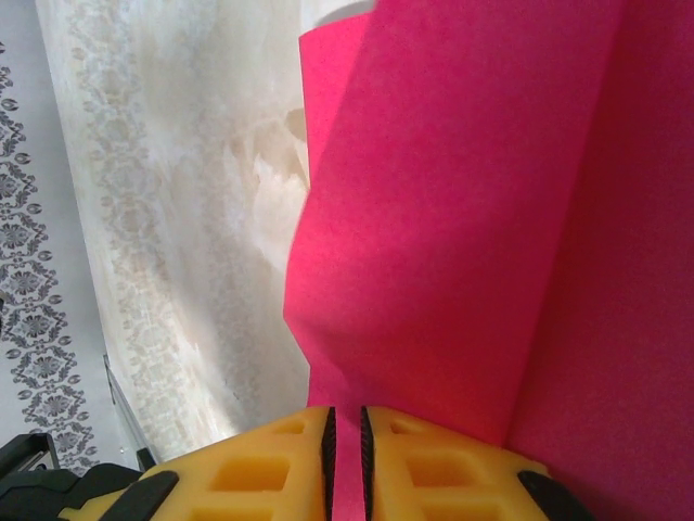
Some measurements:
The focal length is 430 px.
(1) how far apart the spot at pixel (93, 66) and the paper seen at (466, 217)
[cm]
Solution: 30.2 cm
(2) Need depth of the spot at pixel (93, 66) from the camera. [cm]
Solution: 27.5 cm
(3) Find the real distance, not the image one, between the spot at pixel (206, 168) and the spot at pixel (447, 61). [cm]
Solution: 11.0 cm
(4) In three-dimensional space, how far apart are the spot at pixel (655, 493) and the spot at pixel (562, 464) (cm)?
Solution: 1.2 cm
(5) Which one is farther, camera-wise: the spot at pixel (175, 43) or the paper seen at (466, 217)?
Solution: the spot at pixel (175, 43)
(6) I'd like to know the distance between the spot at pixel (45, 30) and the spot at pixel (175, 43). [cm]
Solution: 39.4 cm
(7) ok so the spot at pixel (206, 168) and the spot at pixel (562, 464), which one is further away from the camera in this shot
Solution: the spot at pixel (206, 168)
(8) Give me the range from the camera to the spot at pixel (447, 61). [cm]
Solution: 6.6 cm
